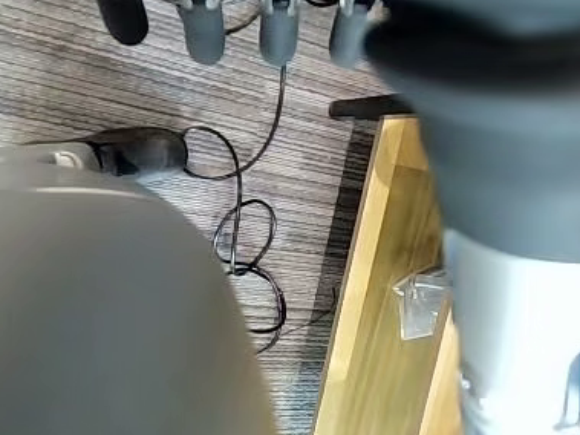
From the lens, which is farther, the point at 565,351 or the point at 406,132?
the point at 406,132

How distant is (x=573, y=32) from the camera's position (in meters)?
0.064

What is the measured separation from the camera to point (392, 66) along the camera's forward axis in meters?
0.085

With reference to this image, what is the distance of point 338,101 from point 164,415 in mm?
575

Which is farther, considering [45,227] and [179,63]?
[179,63]

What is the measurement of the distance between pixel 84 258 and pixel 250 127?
51.0 centimetres

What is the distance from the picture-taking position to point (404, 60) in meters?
0.081

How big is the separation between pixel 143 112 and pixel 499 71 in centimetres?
54.4

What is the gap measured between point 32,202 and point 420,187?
542mm

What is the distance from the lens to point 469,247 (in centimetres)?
9.9

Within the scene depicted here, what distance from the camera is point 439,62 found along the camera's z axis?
7.4 centimetres

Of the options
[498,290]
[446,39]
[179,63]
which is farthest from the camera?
[179,63]

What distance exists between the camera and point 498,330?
4.25 inches

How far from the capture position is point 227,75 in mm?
592

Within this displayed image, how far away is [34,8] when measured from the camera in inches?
19.71

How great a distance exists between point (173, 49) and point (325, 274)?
0.368m

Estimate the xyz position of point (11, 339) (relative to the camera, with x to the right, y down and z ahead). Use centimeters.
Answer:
(-5.7, 2.5, 9.5)

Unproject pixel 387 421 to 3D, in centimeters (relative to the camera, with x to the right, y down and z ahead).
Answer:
(13.2, 27.8, 65.4)

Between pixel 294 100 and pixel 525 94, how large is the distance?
0.580 m

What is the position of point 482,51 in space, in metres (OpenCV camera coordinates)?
(0.027, -0.024, 0.069)

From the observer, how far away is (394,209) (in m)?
0.606

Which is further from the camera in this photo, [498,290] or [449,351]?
[449,351]

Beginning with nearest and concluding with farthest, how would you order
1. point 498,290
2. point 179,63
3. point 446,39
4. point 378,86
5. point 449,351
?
point 446,39
point 498,290
point 449,351
point 179,63
point 378,86
